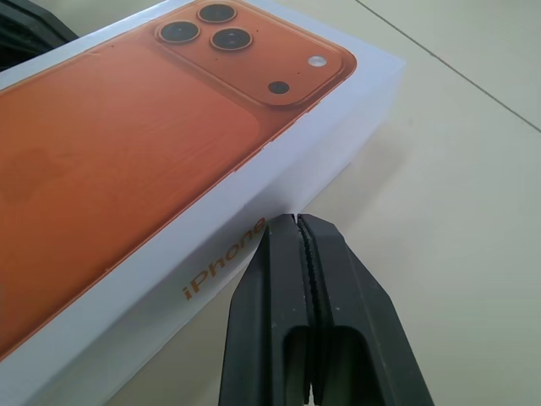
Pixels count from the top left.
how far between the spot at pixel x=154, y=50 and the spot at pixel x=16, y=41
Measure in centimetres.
approximately 7 centimetres
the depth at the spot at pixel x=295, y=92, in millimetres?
approximately 104 millimetres
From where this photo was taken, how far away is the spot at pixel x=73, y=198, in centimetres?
approximately 8 centimetres
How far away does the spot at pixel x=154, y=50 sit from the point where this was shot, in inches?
approximately 5 inches
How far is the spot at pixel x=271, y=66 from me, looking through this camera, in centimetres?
approximately 11 centimetres
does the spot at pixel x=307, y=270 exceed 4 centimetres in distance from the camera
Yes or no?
yes
